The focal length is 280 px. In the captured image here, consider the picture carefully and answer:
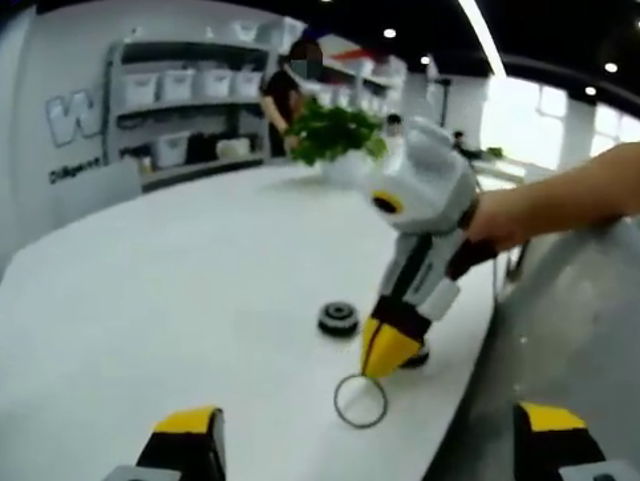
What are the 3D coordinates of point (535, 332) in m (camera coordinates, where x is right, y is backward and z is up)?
(0.232, -0.228, -0.094)

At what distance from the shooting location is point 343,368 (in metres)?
0.24

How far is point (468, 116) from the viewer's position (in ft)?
14.46

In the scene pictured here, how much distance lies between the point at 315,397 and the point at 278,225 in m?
0.42

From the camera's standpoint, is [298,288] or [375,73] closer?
[298,288]

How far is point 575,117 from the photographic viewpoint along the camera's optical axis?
3.01 m

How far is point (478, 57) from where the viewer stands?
12.643ft

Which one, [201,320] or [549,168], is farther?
[549,168]

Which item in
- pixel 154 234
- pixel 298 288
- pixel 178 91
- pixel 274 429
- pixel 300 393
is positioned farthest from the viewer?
pixel 178 91

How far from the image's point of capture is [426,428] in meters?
0.17

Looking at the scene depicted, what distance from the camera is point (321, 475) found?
14.2cm

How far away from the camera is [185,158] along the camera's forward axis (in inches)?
87.45

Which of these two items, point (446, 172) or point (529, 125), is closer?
point (446, 172)

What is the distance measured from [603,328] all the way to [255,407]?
298 millimetres

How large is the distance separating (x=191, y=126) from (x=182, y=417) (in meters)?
2.93

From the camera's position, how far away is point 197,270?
41.2cm

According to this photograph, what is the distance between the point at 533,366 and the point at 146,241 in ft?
2.26

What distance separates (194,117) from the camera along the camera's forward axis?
7.964 ft

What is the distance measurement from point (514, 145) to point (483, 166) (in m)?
2.01

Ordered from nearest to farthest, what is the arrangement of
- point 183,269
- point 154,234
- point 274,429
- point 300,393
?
point 274,429 → point 300,393 → point 183,269 → point 154,234

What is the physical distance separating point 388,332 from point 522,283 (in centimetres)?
25.1

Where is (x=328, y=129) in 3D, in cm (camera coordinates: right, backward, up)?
(1.8, -86.8, 36.0)

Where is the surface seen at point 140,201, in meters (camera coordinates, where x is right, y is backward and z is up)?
(-0.686, -0.911, 0.169)
